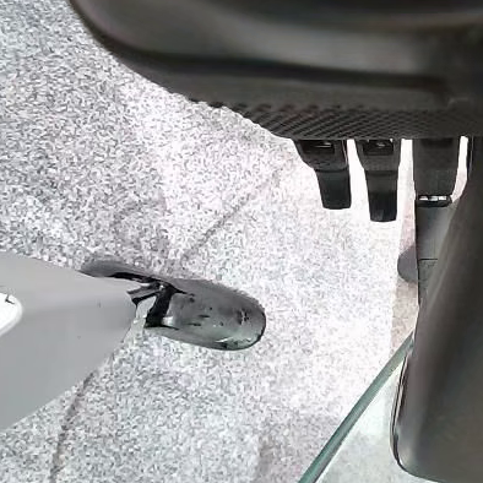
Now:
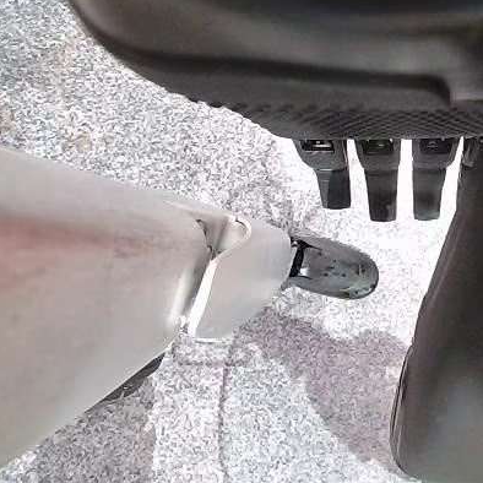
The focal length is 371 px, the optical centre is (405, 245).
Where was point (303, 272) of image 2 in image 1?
[167, 322]
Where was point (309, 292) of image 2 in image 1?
[179, 342]
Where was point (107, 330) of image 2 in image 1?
out of view
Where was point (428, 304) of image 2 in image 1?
on the gripper
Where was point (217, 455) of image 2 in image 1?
out of view
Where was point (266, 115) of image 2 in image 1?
on the gripper
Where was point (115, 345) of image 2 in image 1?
out of view
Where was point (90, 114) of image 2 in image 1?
out of view
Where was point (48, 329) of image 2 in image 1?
out of view
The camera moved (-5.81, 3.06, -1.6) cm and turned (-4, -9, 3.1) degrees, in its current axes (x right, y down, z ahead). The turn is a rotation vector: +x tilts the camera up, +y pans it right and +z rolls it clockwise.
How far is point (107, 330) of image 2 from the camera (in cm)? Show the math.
Match in image 1: out of view, so can't triangulate
Depth: about 10.7 cm
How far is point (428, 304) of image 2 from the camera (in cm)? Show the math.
Match in image 1: it moves with the camera, so can't triangulate
Depth: about 7.5 cm
